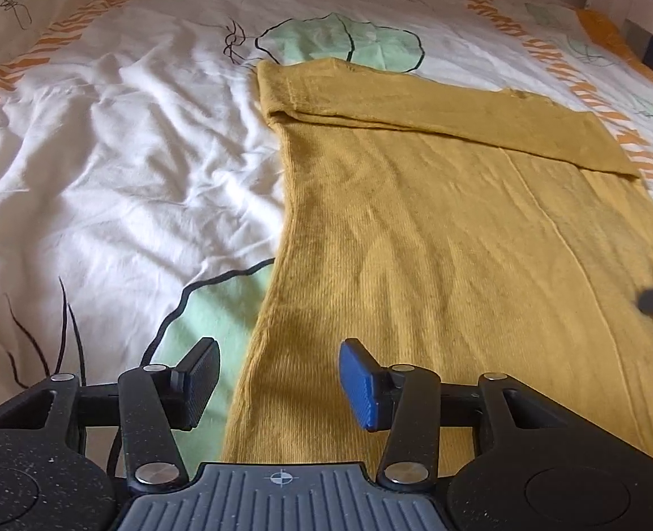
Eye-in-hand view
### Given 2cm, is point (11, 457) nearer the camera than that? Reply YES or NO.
NO.

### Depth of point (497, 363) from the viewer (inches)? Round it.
Maybe 8in.

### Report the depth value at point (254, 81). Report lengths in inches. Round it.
That's 15in.

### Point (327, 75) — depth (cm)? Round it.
42cm, roughly.

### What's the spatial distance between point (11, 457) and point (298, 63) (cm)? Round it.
I get 47cm.

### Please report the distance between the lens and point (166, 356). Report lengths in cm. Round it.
Estimated at 18cm.

